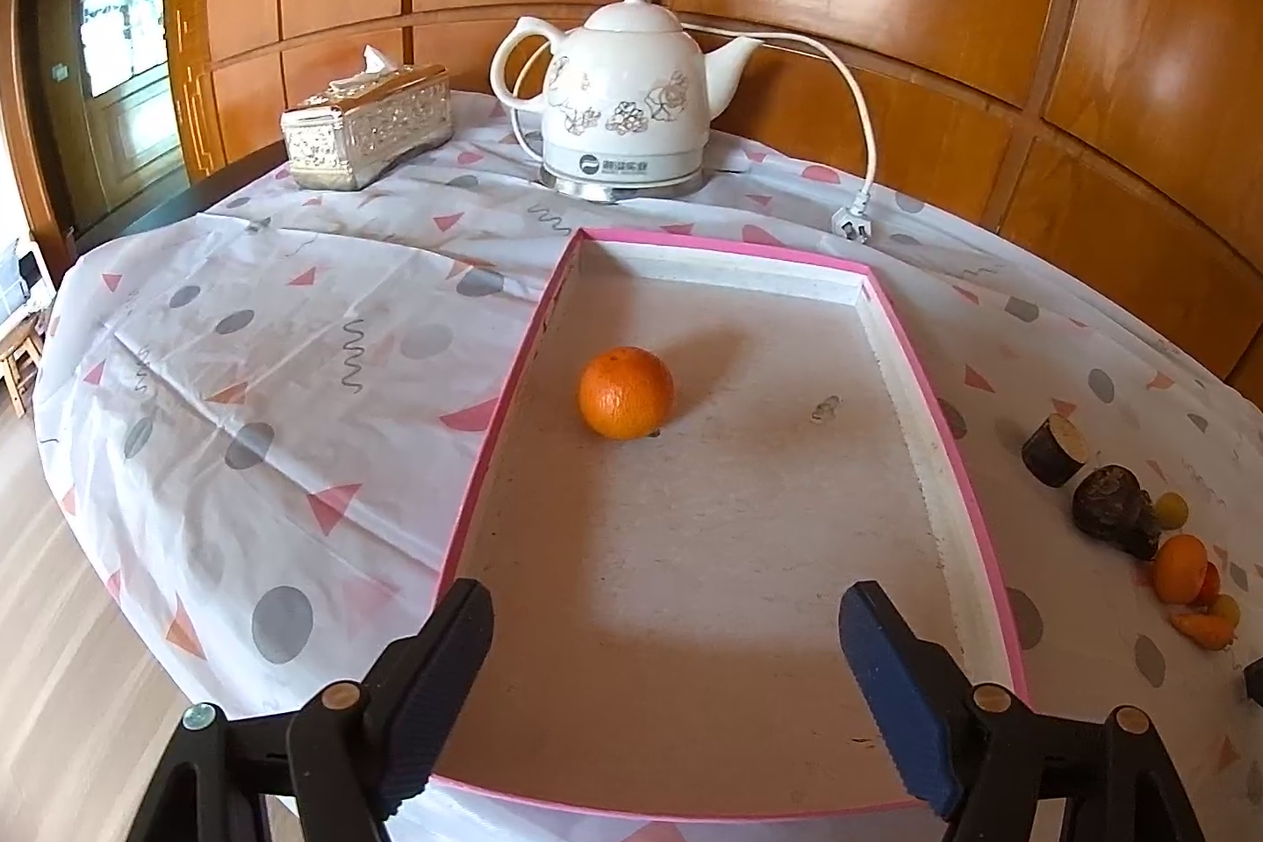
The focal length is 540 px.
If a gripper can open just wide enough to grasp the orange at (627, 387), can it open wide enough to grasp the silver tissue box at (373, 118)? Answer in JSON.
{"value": "no"}
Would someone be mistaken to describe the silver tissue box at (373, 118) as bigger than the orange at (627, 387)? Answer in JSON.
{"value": "no"}
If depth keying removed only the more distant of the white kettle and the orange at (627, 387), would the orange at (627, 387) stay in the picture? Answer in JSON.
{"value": "yes"}
